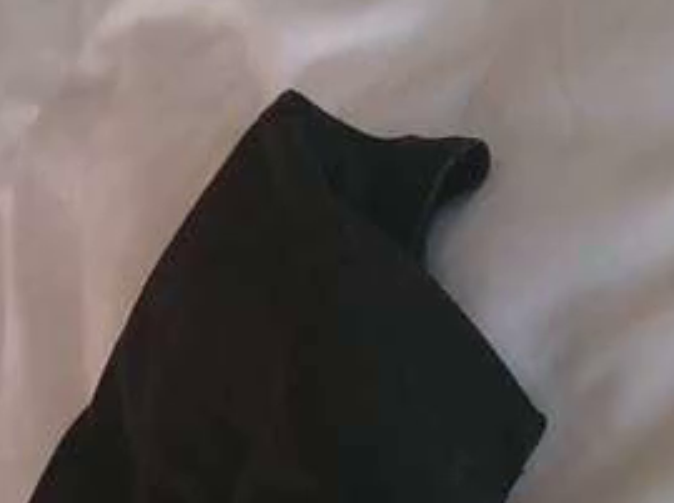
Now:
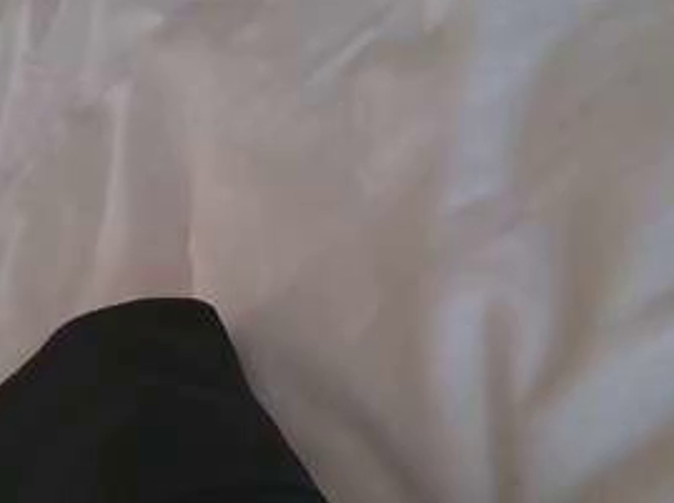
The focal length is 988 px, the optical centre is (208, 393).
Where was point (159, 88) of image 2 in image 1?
[39, 191]
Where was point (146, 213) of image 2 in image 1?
[41, 331]
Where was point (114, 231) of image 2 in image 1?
[15, 352]
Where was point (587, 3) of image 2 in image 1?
[399, 72]
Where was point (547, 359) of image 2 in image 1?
hidden
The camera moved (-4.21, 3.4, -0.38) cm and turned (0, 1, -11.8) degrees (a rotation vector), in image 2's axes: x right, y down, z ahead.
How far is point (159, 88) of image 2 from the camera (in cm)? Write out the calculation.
Same point in image 1: (39, 191)
Lens distortion: small
With the camera's turn undone = (39, 191) rotated by (0, -1, 11.8) degrees = (66, 158)
Parallax in x = 66 - 159 = -93 px
Pixels from centre = 66 - 208 = -142 px
Depth = (focal length * move right - pixels from centre * move ahead) / parallax = (988 * (-4.21) - (-142) * (-0.38)) / (-93) = (-4159.48 - 53.96) / (-93) = -4213.44 / (-93) = 45.3 cm
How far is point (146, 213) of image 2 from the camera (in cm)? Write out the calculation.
Same point in image 1: (41, 331)
Lens distortion: small
With the camera's turn undone = (41, 331) rotated by (0, -1, 11.8) degrees = (40, 296)
Parallax in x = 40 - 146 = -106 px
Pixels from centre = 40 - 208 = -168 px
Depth = (focal length * move right - pixels from centre * move ahead) / parallax = (988 * (-4.21) - (-168) * (-0.38)) / (-106) = (-4159.48 - 63.84) / (-106) = -4223.32 / (-106) = 39.8 cm
